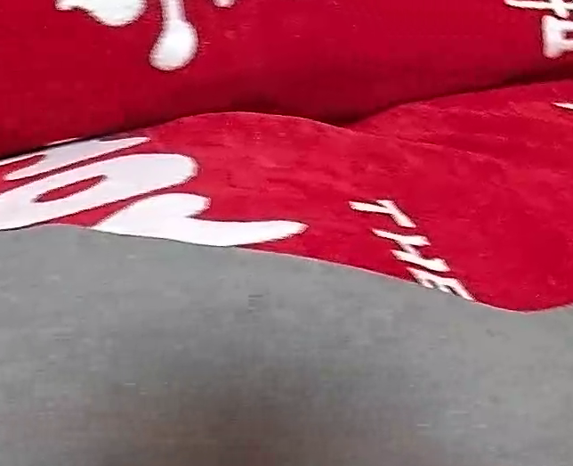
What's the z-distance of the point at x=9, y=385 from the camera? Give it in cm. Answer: about 17.7 cm
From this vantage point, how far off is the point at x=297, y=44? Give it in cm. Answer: about 36.6 cm
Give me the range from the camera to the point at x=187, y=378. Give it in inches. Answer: about 7.3 in
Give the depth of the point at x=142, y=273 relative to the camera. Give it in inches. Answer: about 9.0 in
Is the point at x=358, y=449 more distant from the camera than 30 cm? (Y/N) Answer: N
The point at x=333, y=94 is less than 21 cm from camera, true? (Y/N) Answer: N
